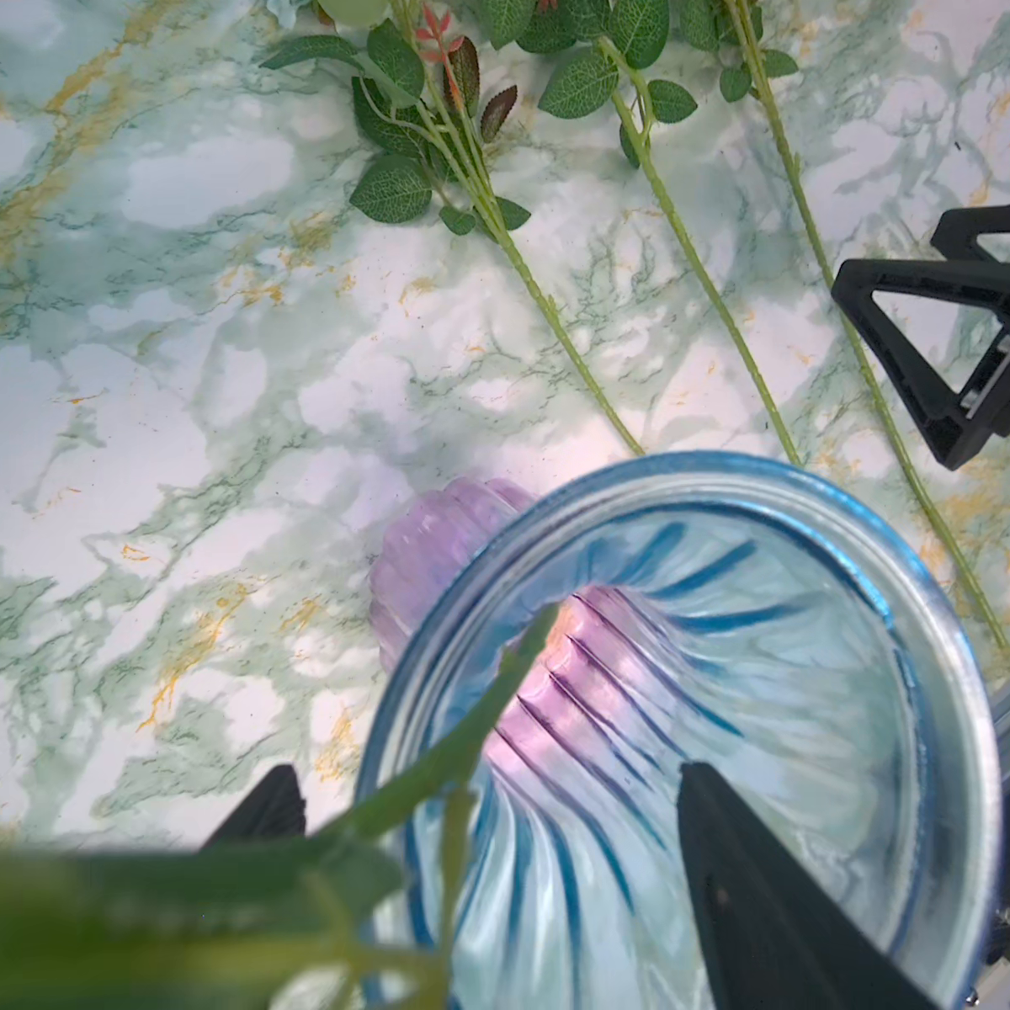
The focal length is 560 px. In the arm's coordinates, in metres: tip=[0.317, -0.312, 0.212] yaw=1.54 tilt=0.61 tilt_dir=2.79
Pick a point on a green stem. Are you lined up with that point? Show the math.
Green stem: pixel (967, 576)
Spot straight below the gripper: (398, 624)
Offset right in the picture ≈ 0.356 m
Offset up in the picture ≈ 0.016 m
Picture right, in the arm's axes = (cos(yaw), sin(yaw)) = (cos(1.54), sin(1.54)) = (0.031, 1.000)
Picture up, in the arm's axes = (-sin(yaw), cos(yaw)) = (-1.000, 0.031)
Move = offset right · picture right + offset up · picture up = 0.356 · (0.031, 1.000) + 0.016 · (-1.000, 0.031) = (-0.005, 0.356) m
Target = tip + move = (0.317, -0.312) + (-0.005, 0.356) = (0.312, 0.044) m
Distance to move = √((-0.005)² + 0.356²) = 0.356 m
Lined up (within 0.02 m)? 0.356 ≥ 0.02, so no
